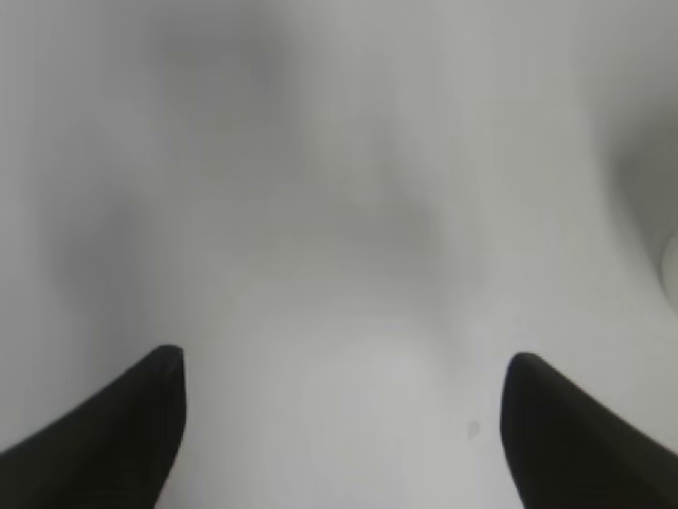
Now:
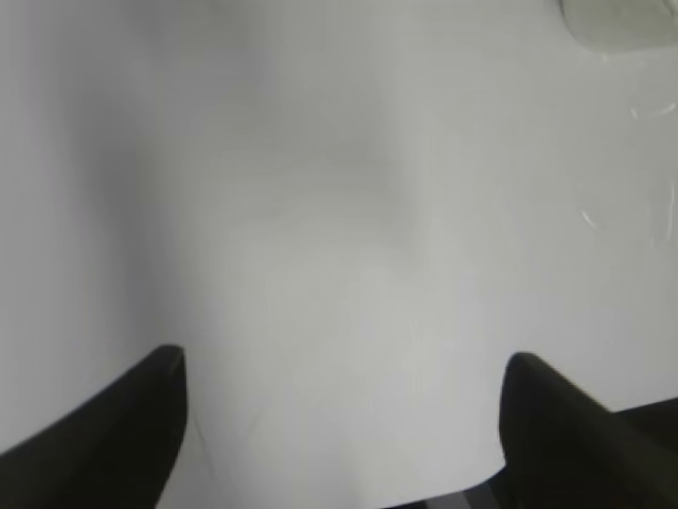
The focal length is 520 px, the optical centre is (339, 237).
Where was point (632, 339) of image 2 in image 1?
out of view
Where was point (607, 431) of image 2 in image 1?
on the gripper
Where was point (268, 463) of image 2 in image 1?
out of view
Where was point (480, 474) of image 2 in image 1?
out of view
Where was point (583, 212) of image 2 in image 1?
out of view
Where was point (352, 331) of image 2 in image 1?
out of view
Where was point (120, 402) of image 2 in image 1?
on the gripper
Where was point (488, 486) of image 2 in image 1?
out of view
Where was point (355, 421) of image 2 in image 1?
out of view
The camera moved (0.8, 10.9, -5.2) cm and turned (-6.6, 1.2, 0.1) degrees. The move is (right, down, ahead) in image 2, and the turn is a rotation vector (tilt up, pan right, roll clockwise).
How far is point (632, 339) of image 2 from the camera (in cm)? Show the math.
In image 1: out of view, so can't triangulate
Depth ≈ 27.6 cm
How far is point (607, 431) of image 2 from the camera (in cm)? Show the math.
In image 1: it moves with the camera, so can't triangulate
Depth ≈ 8.6 cm
